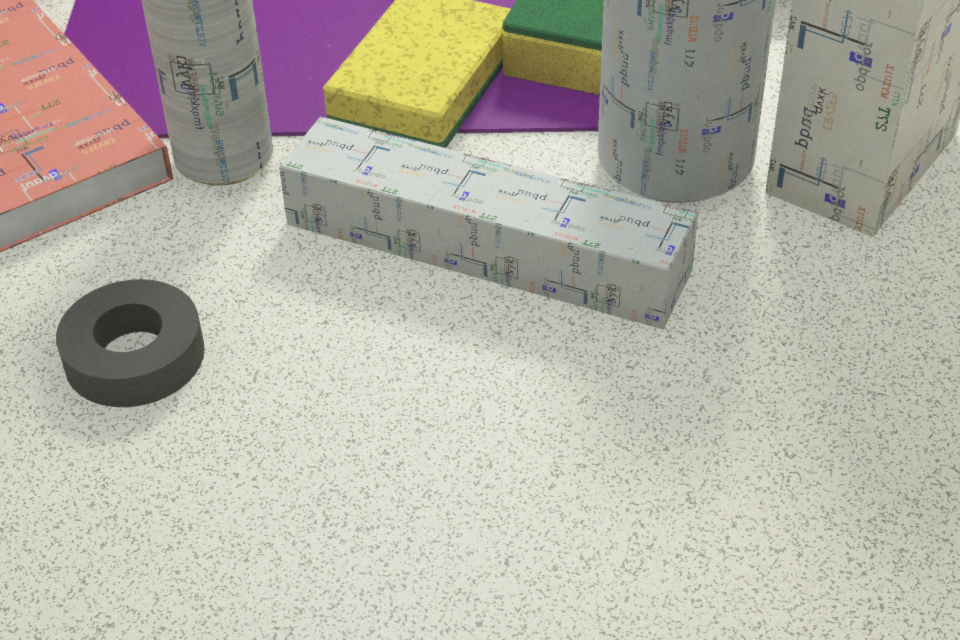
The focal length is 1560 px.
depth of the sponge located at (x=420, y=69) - 0.847 metres
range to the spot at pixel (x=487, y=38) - 0.867 metres
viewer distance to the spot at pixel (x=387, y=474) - 0.681 metres
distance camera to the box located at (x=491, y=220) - 0.741 metres
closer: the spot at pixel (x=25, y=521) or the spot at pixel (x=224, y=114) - The spot at pixel (x=25, y=521)
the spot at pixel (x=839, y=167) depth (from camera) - 0.772 metres
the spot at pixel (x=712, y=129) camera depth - 0.765 metres
